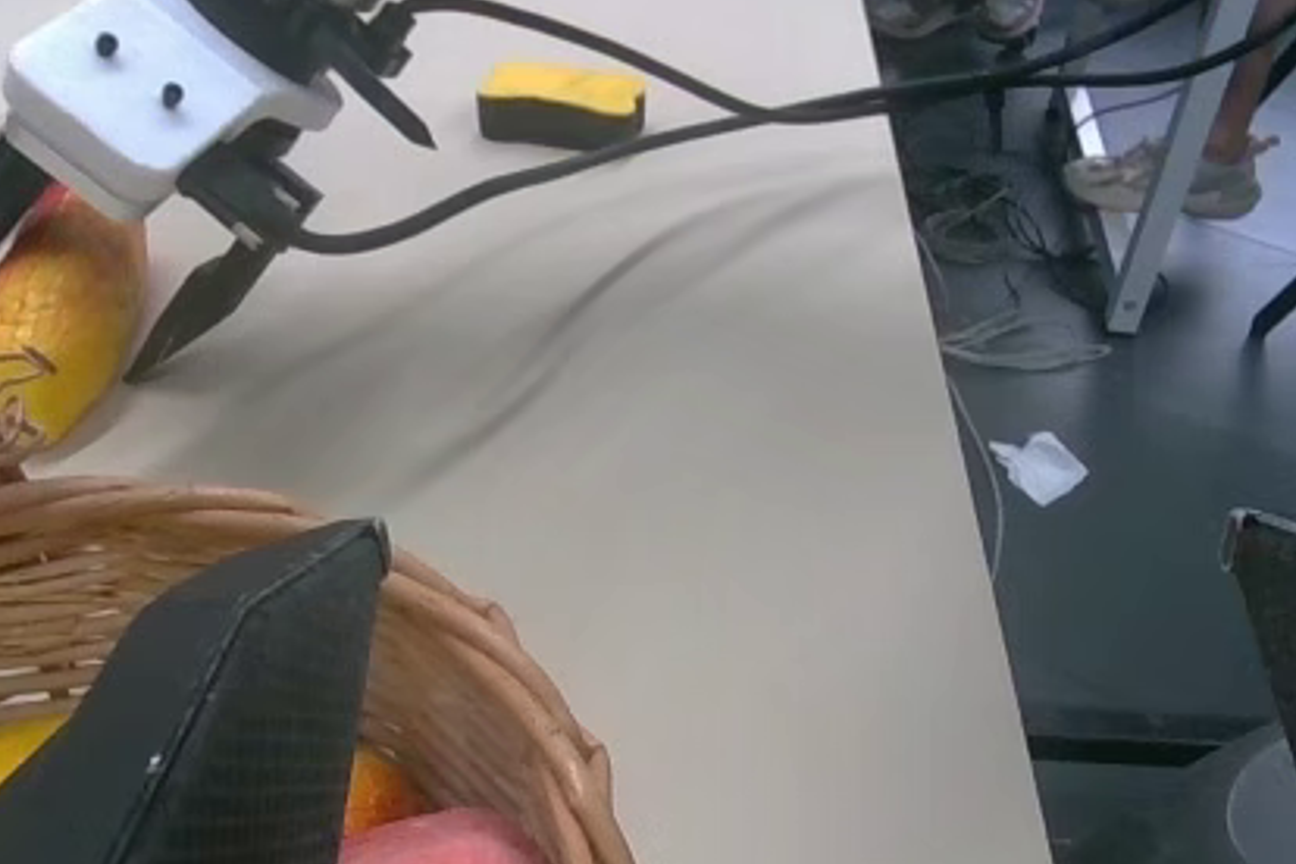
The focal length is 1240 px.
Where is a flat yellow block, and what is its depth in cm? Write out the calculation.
Location: (561, 104)
Opposite edges: (476, 100), (641, 112)
Size in the image = √((641 − 476)² + (112 − 100)²) = 165 px
True size ≈ 6.8 cm
Depth = focal length × true size ÷ size in the image = 1240 × 6.8 ÷ 165 = 51.1 cm
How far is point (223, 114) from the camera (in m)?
0.327
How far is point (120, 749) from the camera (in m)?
0.064
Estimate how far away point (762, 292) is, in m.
0.452
